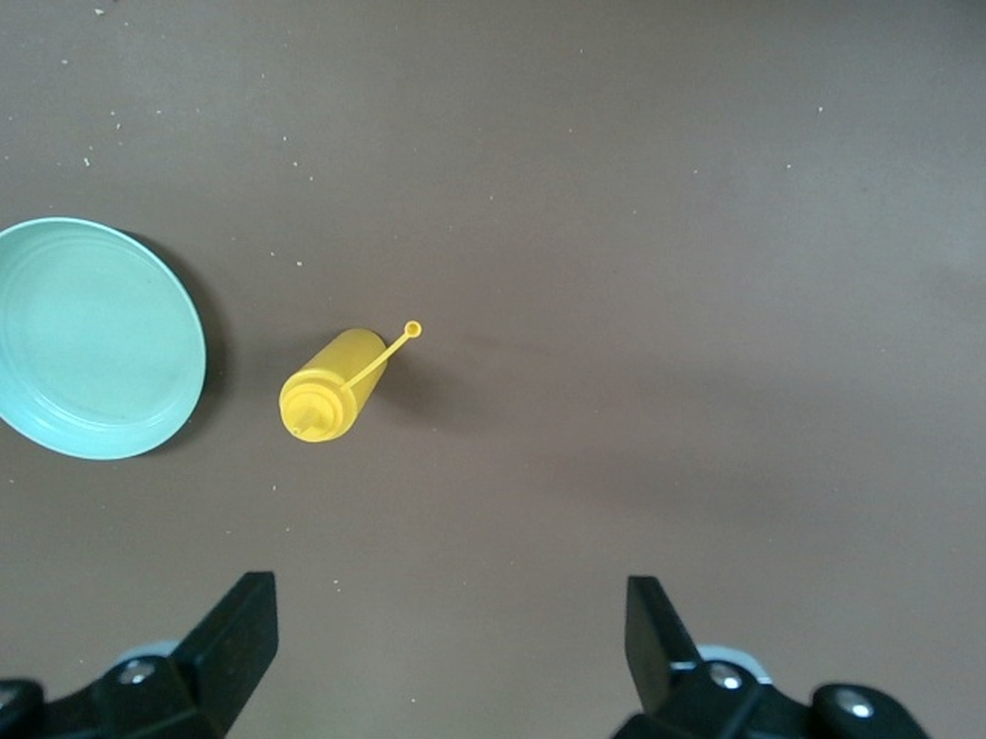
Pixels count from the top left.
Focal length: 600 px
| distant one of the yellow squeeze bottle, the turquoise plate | the turquoise plate |
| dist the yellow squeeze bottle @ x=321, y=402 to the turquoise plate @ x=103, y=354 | 0.270 metres |
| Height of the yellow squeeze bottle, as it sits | 0.153 metres |
